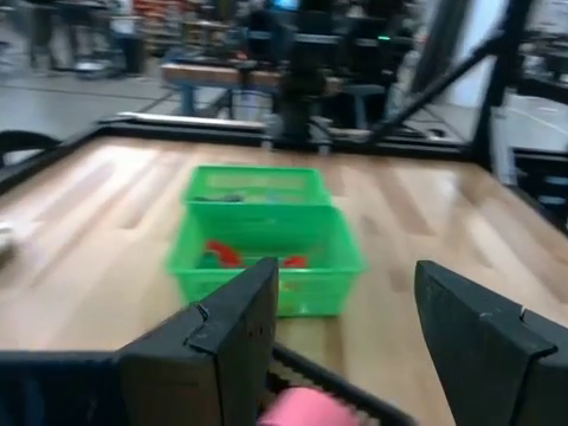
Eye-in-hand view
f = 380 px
Which of the green basket @ [258, 185] and the black basket @ [295, 372] has the smaller distance to the fingertips?
=> The black basket
The pink tape roll, left of the hand or right of it?
=> Left
What's the approach distance from the fingertips to the pink tape roll?
=> ~5.2cm
What vertical jog, in the tool frame, puts the fingertips in line with the pink tape roll?
=> Down by 10.1cm
